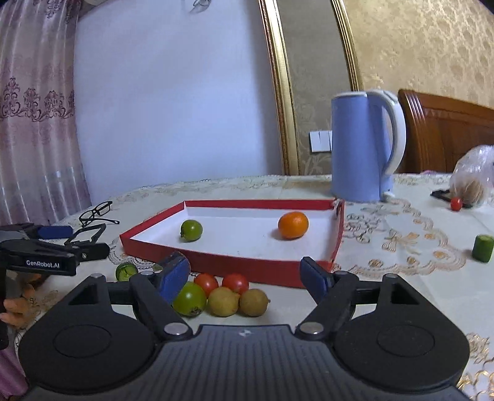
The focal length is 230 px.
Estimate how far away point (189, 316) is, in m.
0.199
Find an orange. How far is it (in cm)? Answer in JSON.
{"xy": [294, 223], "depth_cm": 31.5}
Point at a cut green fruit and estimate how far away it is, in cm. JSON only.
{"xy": [126, 270], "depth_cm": 25.0}
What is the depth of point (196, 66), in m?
0.995
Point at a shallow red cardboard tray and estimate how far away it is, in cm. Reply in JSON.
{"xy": [240, 240], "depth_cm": 34.9}
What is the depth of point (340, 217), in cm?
30.7
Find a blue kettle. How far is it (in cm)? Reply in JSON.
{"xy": [366, 162], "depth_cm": 41.3}
